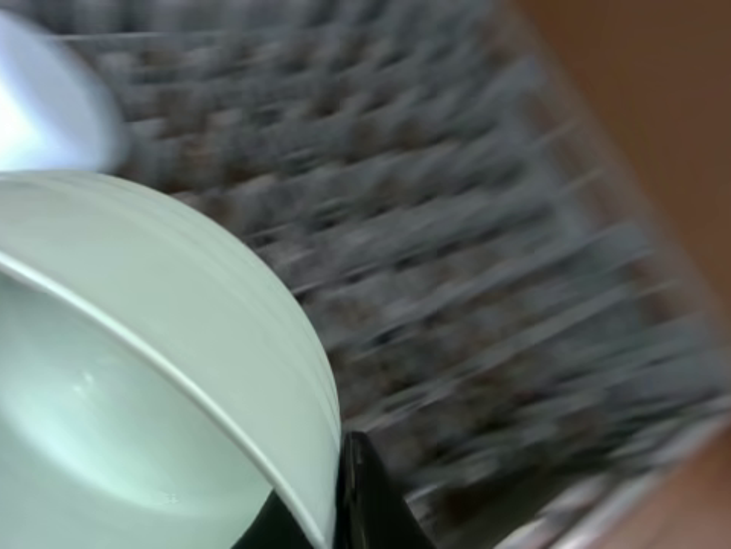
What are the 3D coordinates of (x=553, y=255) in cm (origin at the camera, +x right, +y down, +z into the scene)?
(17.9, -1.8, 48.4)

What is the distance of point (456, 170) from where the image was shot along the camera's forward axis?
0.47 m

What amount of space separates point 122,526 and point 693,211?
0.55 metres

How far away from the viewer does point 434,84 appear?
0.49m

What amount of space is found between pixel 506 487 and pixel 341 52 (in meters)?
0.40

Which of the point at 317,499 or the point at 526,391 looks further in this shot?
the point at 526,391

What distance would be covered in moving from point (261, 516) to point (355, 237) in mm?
349

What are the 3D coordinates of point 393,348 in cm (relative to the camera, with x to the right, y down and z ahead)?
(2.1, 5.7, 38.5)

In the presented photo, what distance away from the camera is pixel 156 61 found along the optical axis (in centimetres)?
37.9

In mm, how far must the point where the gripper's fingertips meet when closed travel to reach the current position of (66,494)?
87

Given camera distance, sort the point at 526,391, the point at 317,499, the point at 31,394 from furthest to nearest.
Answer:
the point at 526,391, the point at 31,394, the point at 317,499

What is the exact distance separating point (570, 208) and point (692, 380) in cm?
18.5

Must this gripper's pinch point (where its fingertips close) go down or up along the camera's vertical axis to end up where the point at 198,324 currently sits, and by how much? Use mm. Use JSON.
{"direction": "up", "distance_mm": 27}

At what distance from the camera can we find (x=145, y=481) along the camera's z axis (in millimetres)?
135

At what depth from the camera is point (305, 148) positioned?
16.34 inches

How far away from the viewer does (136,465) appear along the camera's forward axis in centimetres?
13.5

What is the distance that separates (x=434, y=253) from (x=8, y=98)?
12.49 inches

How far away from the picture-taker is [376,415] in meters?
0.36

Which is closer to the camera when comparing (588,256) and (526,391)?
(526,391)

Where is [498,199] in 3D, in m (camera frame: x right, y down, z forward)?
(0.127, -0.072, 0.480)

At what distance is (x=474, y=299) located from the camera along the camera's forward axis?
43.2 centimetres

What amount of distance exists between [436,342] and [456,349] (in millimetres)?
19

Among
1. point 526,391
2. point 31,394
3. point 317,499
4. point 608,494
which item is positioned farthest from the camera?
point 526,391

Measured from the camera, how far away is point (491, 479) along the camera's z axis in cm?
37.4

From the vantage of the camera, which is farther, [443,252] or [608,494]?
[443,252]

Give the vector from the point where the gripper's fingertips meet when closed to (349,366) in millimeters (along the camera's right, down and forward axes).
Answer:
(-6, 33, 270)

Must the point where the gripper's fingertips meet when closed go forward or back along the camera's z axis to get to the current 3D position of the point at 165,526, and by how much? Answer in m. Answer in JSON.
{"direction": "forward", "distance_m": 0.036}
